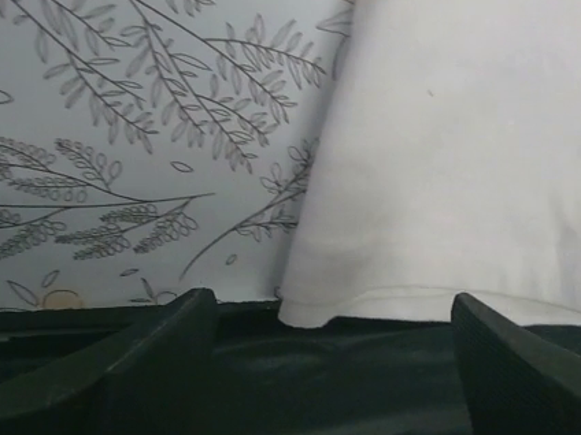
Prompt: depth from camera for the black edge strip @ 318,385
Answer in centimetres. A rough figure will do. Reply in plain English.
Response: 20 cm, roughly.

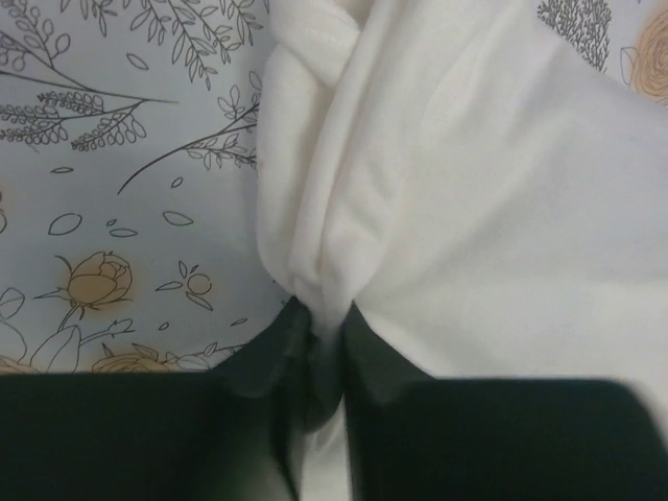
Prompt: depth from camera for the point at 127,142
Answer in centimetres. A rough figure will do. Reply in plain English.
Response: 12 cm, roughly.

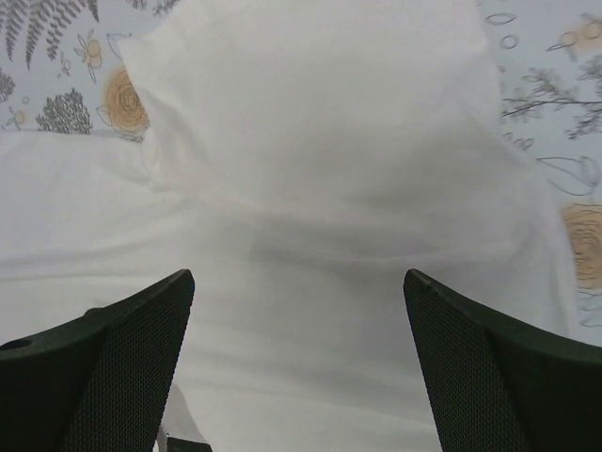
Prompt: depth from camera for the point at 361,146
Answer in centimetres. A rough figure will do. Reply in plain English.
Response: 19 cm, roughly.

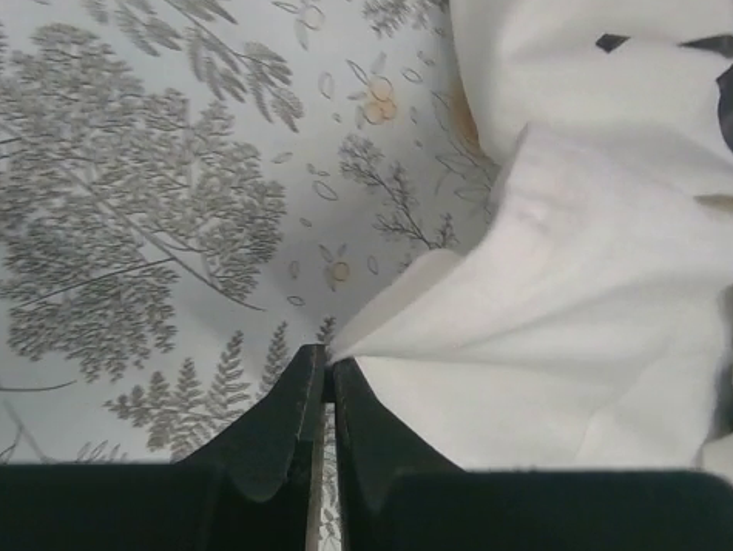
Prompt: depth from camera for the white t-shirt @ 605,332
Answer in centimetres. A rough figure will do. Reply in plain English.
Response: 22 cm, roughly.

